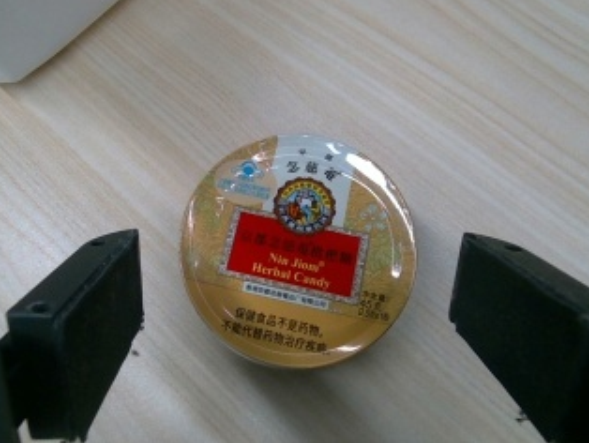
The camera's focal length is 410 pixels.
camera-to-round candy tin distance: 11.8 cm.
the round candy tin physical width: 6.8 cm.
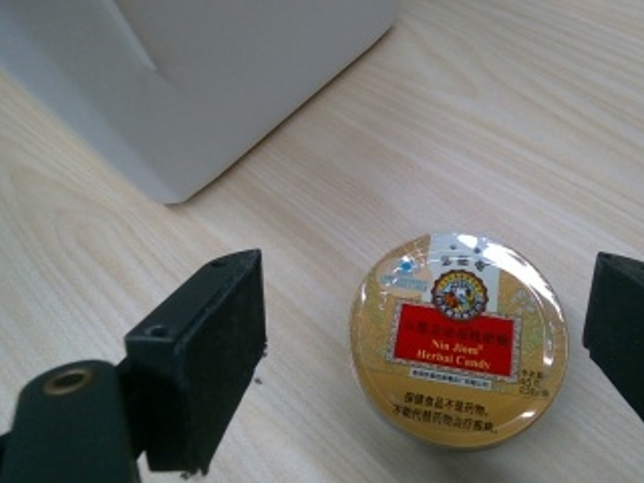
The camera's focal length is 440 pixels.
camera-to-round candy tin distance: 13.9 cm.
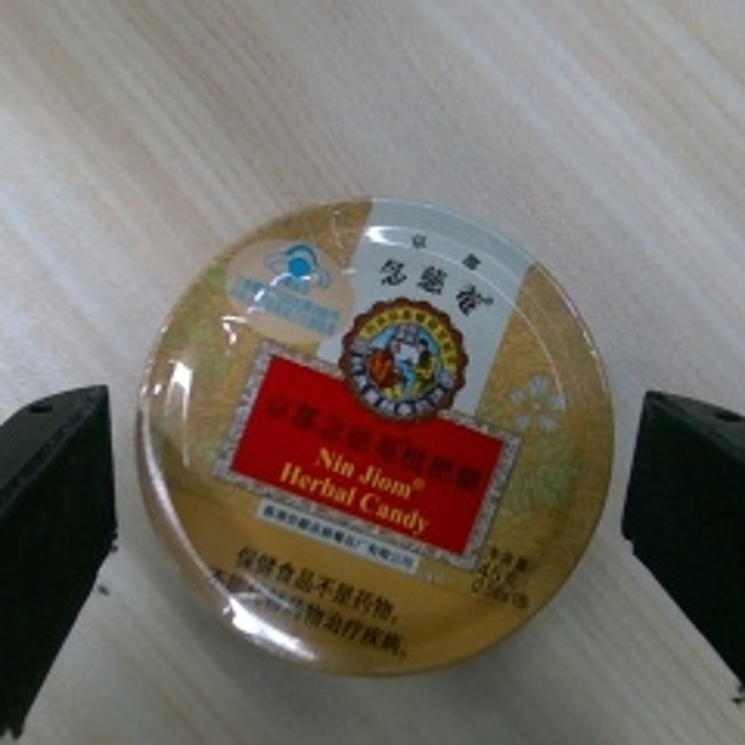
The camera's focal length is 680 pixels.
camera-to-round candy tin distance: 9.7 cm.
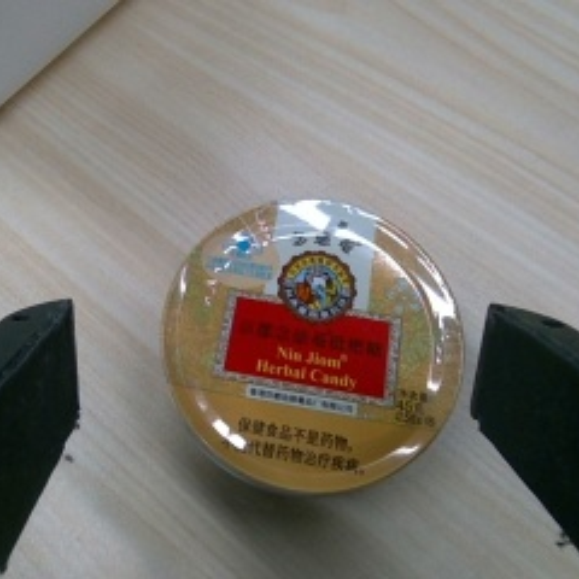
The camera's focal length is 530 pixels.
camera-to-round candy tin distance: 12.1 cm.
